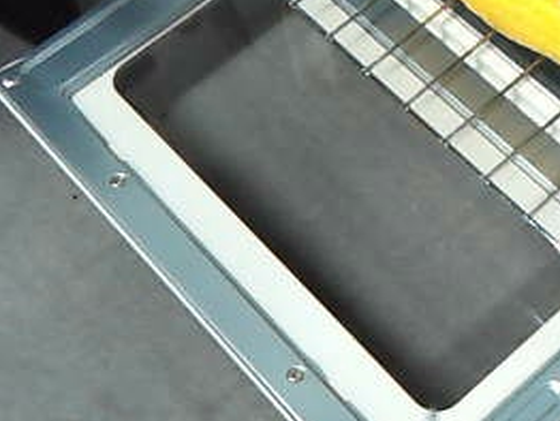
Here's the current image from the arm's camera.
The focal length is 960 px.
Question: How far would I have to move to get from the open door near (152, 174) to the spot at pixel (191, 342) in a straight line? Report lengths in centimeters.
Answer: The spot at pixel (191, 342) lies at a distance from the open door near (152, 174) of about 7.6 cm.

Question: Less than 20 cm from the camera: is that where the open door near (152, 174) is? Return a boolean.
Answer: false

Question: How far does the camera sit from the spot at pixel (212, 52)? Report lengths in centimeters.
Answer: Measured from the camera, the spot at pixel (212, 52) is 51.1 cm away.

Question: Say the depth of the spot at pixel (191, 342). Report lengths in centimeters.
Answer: By my estimate, the spot at pixel (191, 342) is 43.9 cm from the camera.

